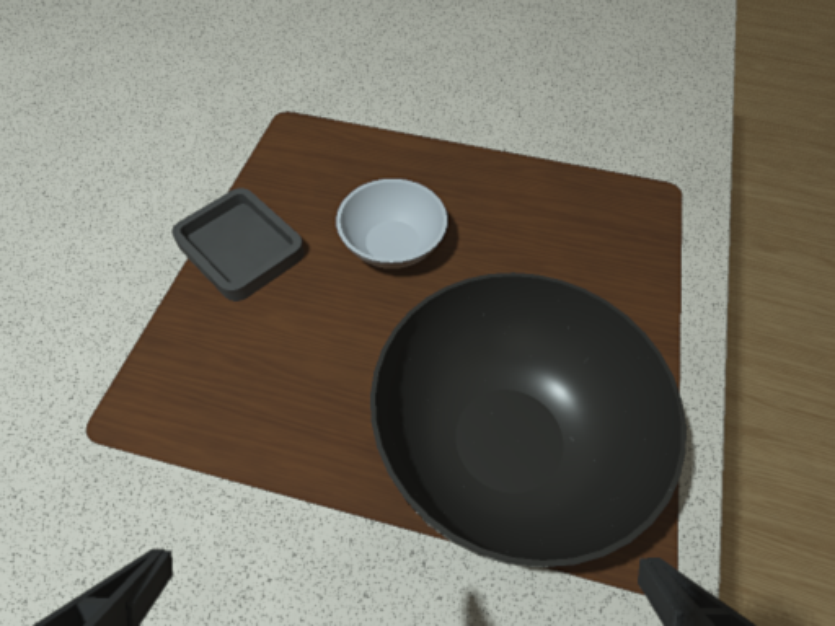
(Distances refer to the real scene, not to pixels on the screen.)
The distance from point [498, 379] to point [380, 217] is 18.3 centimeters.
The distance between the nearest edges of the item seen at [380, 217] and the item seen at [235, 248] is 3.5 centimeters.
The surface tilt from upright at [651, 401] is 19°.
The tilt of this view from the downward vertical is 33°.
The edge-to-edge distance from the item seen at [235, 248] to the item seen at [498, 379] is 14.3 centimeters.
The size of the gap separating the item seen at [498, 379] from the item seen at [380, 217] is 6.6 centimeters.
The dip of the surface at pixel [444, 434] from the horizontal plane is 15°.
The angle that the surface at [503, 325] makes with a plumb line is 34°.
